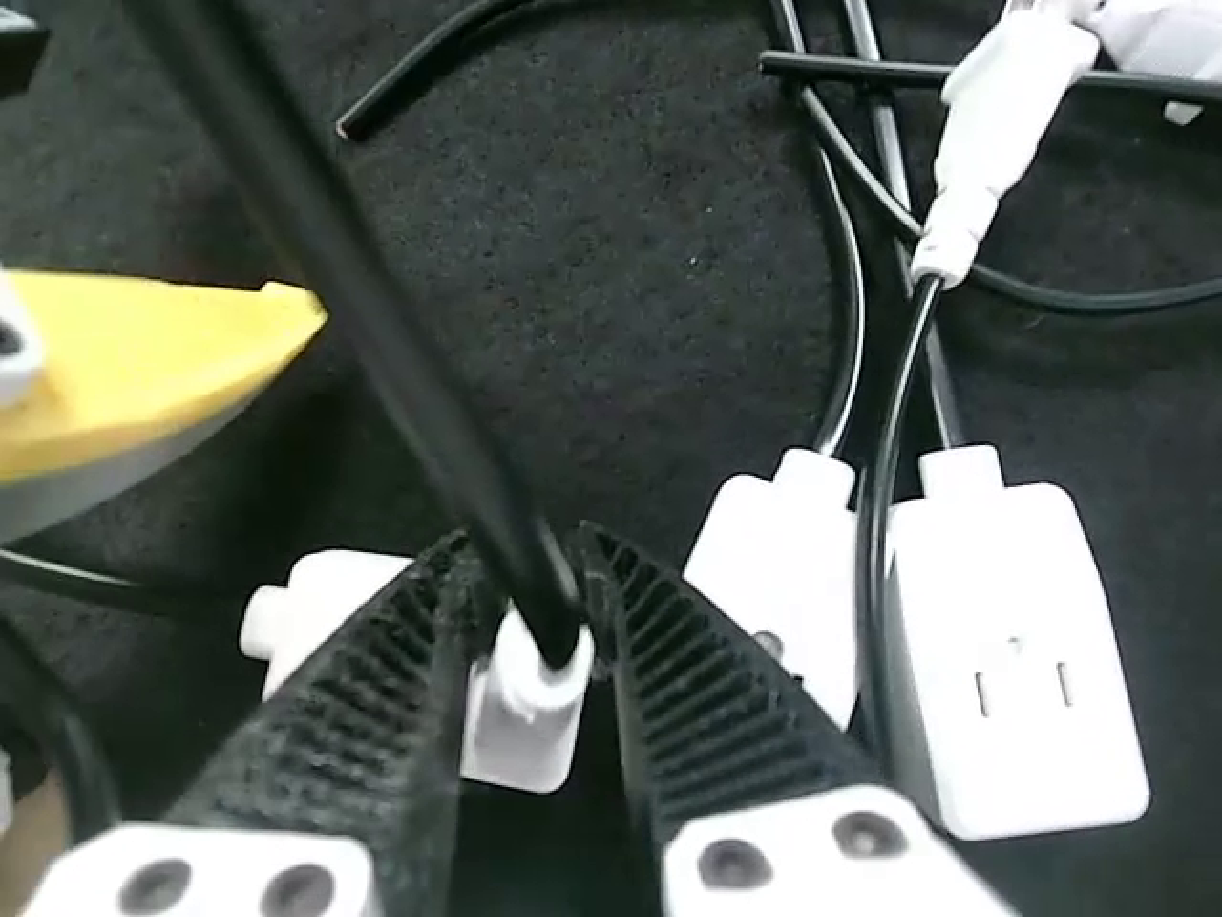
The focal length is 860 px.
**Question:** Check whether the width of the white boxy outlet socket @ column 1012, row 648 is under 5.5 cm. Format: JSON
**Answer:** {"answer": true}

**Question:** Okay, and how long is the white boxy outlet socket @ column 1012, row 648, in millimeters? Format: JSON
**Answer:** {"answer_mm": 59}

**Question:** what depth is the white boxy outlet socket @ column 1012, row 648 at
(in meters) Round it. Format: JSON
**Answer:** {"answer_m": 0.13}

